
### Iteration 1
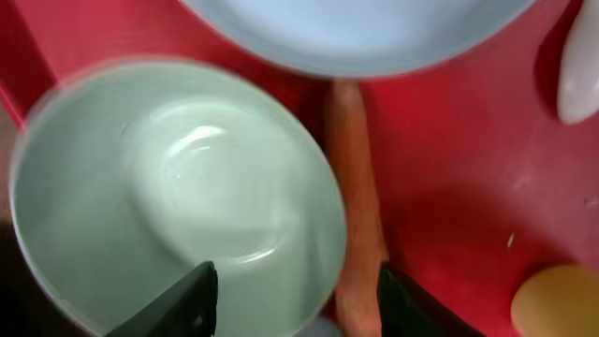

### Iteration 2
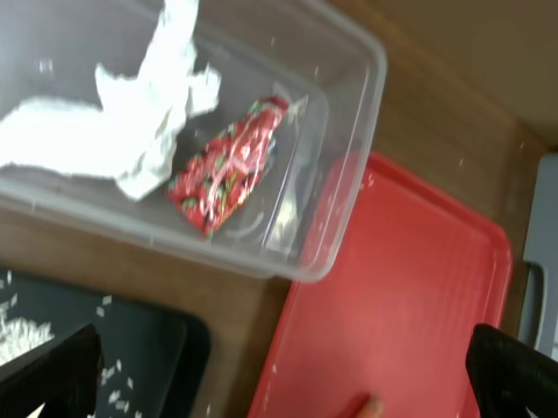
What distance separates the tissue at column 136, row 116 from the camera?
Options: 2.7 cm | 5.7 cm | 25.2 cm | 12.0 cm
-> 25.2 cm
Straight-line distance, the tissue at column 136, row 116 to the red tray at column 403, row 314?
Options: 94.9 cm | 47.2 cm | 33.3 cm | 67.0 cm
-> 33.3 cm
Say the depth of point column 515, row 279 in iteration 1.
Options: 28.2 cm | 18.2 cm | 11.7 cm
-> 18.2 cm
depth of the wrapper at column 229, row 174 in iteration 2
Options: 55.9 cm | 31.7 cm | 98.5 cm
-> 31.7 cm
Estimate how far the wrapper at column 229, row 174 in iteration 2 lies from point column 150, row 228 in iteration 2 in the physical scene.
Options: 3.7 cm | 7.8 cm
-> 7.8 cm
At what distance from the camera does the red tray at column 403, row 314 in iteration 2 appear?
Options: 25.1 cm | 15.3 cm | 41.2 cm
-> 41.2 cm
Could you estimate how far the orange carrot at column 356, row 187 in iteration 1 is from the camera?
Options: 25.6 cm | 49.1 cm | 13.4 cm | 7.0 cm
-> 13.4 cm
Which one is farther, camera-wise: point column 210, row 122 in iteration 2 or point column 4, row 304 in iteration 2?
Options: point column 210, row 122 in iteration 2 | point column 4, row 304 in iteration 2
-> point column 210, row 122 in iteration 2
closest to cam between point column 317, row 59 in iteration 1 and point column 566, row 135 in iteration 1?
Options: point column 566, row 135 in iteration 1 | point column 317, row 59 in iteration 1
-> point column 317, row 59 in iteration 1
